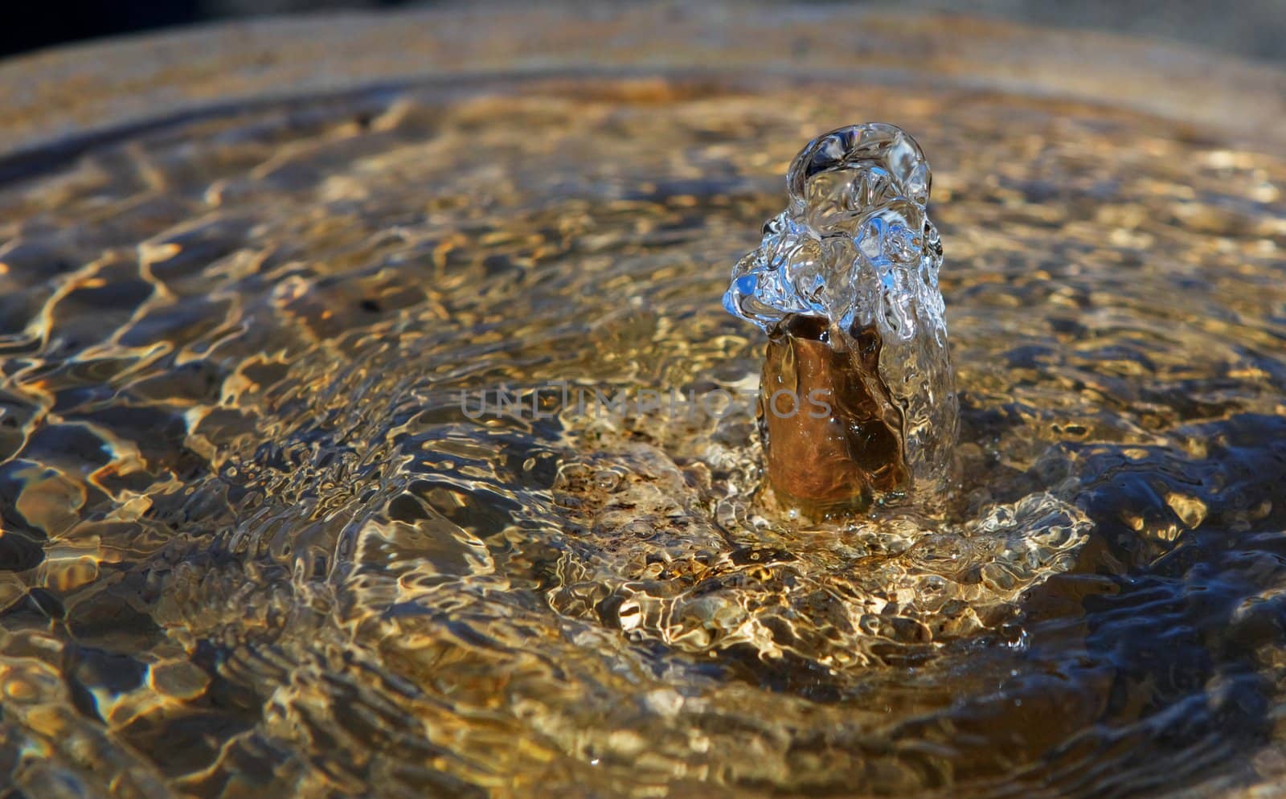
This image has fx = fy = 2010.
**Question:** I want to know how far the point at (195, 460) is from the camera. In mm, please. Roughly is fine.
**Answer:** 512mm

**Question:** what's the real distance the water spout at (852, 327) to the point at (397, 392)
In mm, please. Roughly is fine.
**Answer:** 129mm

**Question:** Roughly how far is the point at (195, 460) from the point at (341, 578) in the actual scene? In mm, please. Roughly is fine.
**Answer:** 73mm

